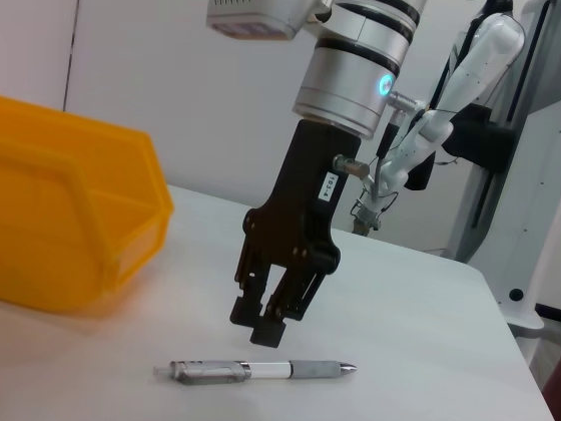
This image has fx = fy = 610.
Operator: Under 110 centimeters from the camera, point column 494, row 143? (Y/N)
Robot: N
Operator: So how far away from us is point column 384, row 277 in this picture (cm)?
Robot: 66.6 centimeters
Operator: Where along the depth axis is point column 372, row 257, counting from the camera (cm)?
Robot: 71.8 centimeters
